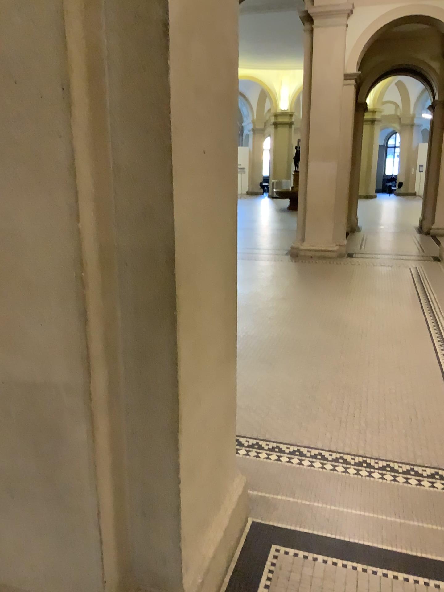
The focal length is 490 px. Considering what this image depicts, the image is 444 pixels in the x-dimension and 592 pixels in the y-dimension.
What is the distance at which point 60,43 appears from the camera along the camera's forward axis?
115 centimetres

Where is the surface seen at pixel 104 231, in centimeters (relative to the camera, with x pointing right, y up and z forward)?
(-31, 16, 133)

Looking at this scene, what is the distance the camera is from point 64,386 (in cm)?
135

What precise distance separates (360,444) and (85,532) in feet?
6.30

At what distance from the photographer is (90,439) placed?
138 cm

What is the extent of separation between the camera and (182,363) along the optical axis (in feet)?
5.02

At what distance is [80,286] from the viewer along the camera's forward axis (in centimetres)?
128

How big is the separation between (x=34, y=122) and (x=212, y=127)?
0.62m

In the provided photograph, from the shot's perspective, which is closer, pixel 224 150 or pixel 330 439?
pixel 224 150

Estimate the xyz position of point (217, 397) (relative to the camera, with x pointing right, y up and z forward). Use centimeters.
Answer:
(-1, -42, 190)

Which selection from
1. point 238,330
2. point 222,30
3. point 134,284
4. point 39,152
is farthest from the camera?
point 238,330

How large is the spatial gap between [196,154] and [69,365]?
0.73 meters

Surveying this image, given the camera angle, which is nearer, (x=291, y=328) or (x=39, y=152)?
(x=39, y=152)

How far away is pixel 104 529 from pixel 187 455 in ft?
1.08

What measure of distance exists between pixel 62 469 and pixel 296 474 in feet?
5.09

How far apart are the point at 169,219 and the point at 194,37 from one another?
1.78 ft

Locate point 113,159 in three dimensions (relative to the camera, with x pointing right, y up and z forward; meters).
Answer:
(-0.29, 0.35, 1.35)

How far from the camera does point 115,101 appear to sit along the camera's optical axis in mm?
1313

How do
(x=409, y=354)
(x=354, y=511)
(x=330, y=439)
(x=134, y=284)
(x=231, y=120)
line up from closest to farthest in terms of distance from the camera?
(x=134, y=284)
(x=231, y=120)
(x=354, y=511)
(x=330, y=439)
(x=409, y=354)

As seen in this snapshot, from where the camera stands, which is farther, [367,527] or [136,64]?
[367,527]

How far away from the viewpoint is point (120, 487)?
1533mm

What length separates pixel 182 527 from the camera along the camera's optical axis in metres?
1.64

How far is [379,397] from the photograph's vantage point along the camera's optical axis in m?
3.49
